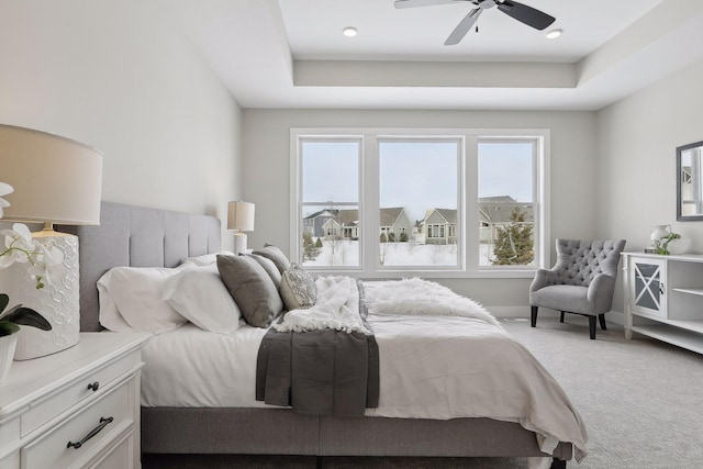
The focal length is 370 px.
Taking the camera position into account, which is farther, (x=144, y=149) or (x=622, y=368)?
(x=622, y=368)

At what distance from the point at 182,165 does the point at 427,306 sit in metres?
2.06

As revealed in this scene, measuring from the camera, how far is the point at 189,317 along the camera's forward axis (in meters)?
1.75

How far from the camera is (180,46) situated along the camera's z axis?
8.95 ft

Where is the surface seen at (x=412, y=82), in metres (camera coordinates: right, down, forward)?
(0.64, -1.59, 3.91)

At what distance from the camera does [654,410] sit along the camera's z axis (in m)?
2.27

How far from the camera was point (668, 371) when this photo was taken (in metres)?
2.90

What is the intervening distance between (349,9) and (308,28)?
47 centimetres

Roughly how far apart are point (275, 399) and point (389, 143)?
3.79 meters

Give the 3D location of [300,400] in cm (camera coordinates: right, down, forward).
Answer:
(-21, 69, 155)

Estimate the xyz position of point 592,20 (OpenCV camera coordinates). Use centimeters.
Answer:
(210, -187, 324)

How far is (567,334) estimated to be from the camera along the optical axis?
12.8 feet

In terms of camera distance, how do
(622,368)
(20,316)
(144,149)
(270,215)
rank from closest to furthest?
(20,316)
(144,149)
(622,368)
(270,215)

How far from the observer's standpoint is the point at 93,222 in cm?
112

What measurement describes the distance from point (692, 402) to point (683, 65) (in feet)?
9.88

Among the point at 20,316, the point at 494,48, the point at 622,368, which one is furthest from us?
the point at 494,48

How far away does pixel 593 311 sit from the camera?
3689 mm

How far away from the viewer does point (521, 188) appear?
15.8 ft

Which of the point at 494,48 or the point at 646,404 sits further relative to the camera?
the point at 494,48

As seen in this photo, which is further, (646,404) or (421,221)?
(421,221)

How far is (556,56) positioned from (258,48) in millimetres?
3031

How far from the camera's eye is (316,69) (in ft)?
12.8

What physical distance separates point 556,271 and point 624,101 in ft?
6.90
